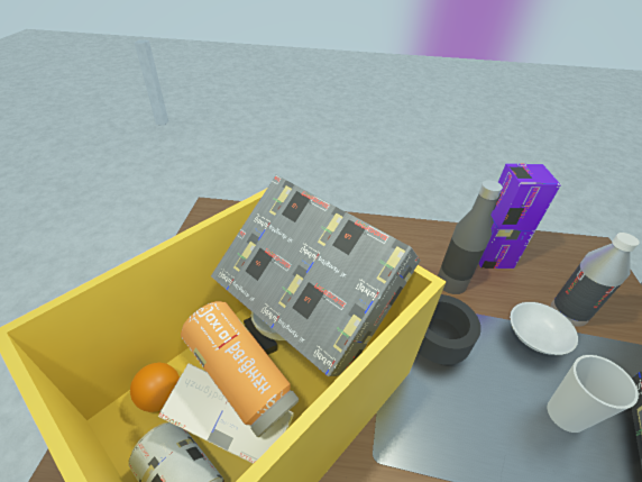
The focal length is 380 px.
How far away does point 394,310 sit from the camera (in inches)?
21.09

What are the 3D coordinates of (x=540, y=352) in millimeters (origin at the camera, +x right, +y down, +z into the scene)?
(373, 189, 647)

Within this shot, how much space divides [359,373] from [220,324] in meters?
0.162

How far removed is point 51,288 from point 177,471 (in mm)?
1658

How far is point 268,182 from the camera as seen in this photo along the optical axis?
2393 millimetres

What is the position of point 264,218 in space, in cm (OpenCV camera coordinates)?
(-7.5, -2.9, 49.5)

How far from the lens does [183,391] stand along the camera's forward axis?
0.441 m

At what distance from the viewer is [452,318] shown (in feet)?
2.204

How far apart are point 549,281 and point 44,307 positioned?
0.850 metres

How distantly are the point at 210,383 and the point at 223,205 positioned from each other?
21.54 inches

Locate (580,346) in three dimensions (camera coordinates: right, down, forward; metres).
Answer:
(0.449, 0.183, 0.659)

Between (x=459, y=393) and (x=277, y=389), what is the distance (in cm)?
33.1

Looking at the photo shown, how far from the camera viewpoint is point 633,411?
57.2 cm

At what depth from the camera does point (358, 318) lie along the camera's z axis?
40.3 cm

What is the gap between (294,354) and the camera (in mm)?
618

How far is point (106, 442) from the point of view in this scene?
50.5 centimetres

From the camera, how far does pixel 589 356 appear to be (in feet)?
1.718

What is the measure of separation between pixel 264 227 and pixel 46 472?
0.427 m
